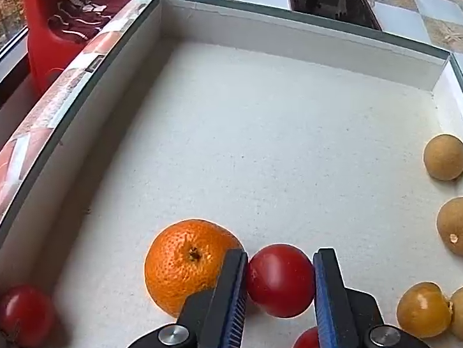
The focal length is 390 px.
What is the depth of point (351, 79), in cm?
26.5
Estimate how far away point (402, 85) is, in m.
0.273
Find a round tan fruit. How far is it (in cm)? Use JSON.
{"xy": [459, 217], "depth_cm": 17.2}
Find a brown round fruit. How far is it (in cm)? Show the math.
Location: (444, 156)
Endpoints: (445, 134), (445, 181)
Size in pixels = 181 − 134 = 47 px
True size ≈ 2.6 cm
Depth = focal length × true size / size in pixels = 390 × 2.6 / 47 = 21.6 cm
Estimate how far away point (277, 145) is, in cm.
21.1
